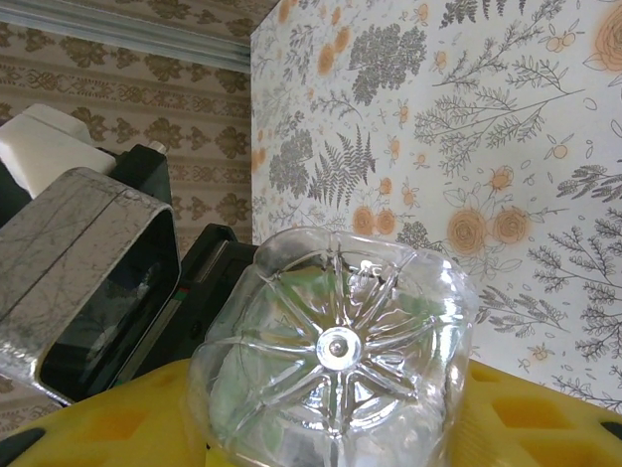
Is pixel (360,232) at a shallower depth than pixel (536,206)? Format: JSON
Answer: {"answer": false}
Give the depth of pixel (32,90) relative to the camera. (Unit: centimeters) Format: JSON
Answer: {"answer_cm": 65.0}
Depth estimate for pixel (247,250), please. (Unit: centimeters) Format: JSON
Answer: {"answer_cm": 15.2}
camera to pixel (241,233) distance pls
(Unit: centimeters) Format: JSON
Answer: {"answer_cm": 83.3}
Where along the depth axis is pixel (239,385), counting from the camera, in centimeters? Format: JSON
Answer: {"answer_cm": 7.6}
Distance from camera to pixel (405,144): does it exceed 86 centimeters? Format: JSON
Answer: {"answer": false}
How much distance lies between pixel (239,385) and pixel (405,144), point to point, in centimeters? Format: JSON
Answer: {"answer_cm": 36.5}
